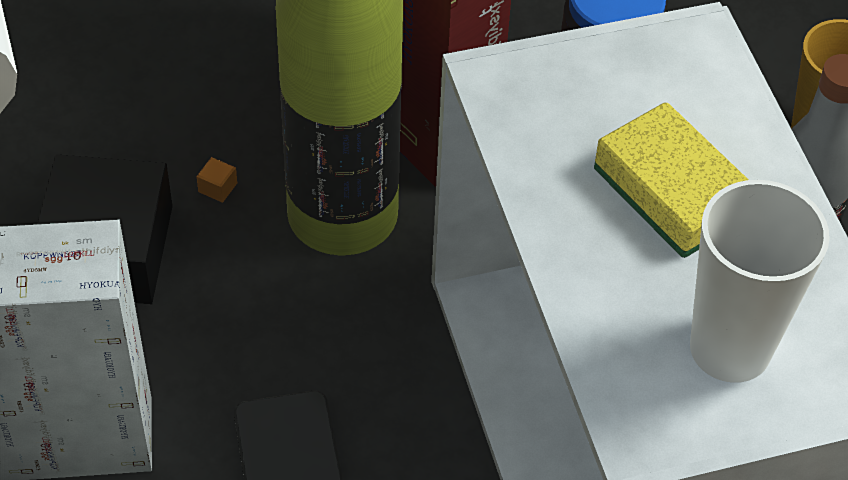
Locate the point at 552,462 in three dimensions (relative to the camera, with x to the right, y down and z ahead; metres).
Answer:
(0.092, 0.159, 1.287)

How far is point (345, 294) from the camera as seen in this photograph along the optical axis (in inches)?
54.34

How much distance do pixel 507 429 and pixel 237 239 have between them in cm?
27.0

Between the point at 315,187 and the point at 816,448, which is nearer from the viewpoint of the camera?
the point at 816,448

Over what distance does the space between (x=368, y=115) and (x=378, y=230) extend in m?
0.14

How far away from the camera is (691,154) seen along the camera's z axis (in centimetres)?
110.1

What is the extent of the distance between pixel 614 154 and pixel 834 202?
262 millimetres

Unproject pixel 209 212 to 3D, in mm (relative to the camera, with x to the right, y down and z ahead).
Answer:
(-170, -22, 1424)

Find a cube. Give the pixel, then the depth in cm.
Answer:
[217,179], 141.6 cm

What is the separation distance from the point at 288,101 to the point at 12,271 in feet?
0.85

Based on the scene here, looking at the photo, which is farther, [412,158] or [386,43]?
[412,158]

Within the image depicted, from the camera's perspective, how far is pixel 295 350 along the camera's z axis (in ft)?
4.42

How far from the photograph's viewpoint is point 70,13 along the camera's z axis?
155.0cm

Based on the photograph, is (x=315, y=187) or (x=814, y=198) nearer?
(x=814, y=198)

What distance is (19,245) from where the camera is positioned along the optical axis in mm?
1132

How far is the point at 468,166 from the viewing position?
1.27 metres

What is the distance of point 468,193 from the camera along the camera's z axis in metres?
1.30

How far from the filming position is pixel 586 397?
1.03 meters
